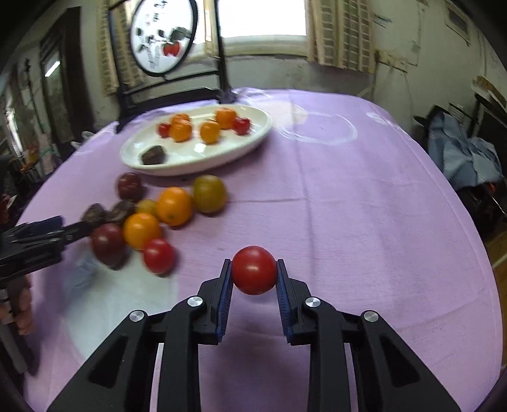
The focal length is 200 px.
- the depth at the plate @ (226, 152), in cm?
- 21.3 cm, roughly.
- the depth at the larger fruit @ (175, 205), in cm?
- 17.2 cm, roughly.
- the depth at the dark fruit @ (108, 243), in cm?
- 13.9 cm, roughly.
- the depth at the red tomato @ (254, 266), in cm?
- 10.7 cm, roughly.
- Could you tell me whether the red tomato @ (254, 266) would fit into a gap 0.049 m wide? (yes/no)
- yes
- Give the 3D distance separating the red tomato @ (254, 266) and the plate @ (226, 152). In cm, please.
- My estimate is 15.0 cm.
